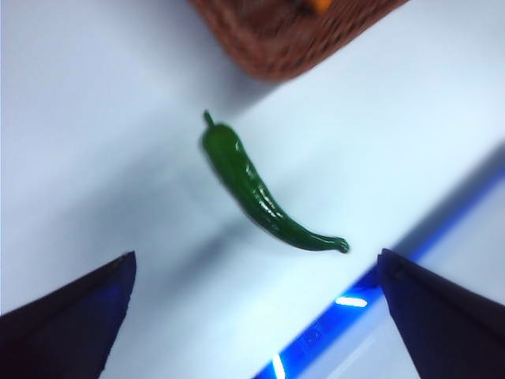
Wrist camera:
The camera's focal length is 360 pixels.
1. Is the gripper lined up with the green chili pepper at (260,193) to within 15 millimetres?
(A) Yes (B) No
(B) No
